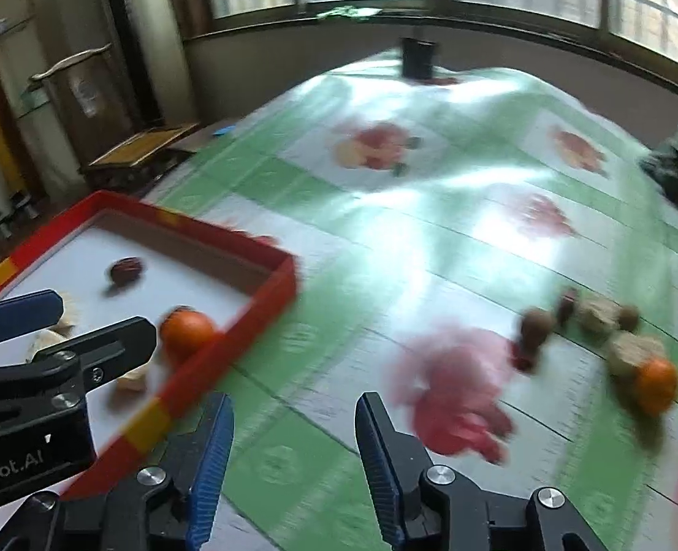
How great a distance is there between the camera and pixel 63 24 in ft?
4.086

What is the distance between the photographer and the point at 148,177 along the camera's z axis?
1.353m

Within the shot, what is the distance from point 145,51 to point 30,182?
2.914 ft

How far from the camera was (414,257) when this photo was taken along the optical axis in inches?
11.03

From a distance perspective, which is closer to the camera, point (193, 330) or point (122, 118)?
point (193, 330)

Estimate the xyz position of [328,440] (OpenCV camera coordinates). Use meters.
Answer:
(-0.004, 0.082, 0.176)

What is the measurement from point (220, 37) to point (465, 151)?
5.732 feet

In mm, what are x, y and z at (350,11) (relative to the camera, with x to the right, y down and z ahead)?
(85, -1042, 1227)

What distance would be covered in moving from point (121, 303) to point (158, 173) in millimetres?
1379

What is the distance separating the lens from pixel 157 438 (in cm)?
16.8

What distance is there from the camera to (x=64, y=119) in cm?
123.0

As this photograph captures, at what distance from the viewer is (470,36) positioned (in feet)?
3.528

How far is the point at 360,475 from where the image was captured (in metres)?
0.161

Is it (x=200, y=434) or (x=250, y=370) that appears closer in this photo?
(x=200, y=434)

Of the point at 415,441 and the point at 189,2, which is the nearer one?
the point at 415,441

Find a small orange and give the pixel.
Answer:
[656,385]

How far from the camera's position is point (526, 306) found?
0.236 m

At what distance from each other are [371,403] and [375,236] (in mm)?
207
